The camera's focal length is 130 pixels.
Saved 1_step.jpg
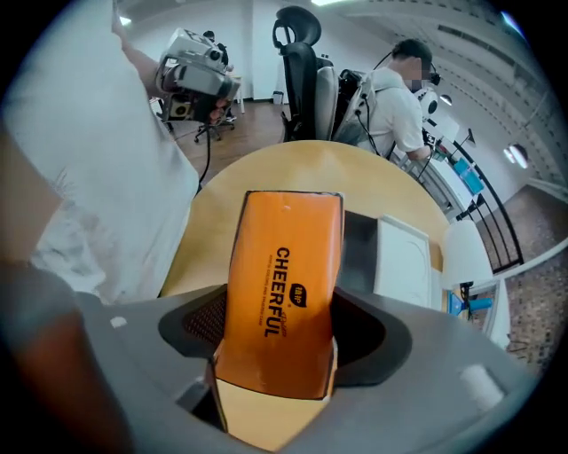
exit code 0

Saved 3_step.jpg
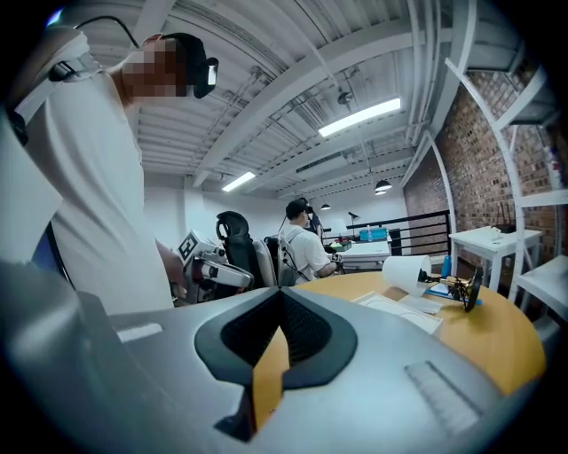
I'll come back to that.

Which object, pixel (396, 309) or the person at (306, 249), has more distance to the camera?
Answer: the person at (306, 249)
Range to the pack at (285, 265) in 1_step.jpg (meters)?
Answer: 0.064 m
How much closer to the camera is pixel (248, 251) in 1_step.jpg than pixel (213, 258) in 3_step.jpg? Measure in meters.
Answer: 0.210 m
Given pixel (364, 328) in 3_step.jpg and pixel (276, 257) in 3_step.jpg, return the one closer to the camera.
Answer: pixel (364, 328) in 3_step.jpg
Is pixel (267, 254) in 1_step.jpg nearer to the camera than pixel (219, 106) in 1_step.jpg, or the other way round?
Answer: pixel (267, 254) in 1_step.jpg
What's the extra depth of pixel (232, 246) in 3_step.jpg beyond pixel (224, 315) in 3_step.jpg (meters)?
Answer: 0.714 m
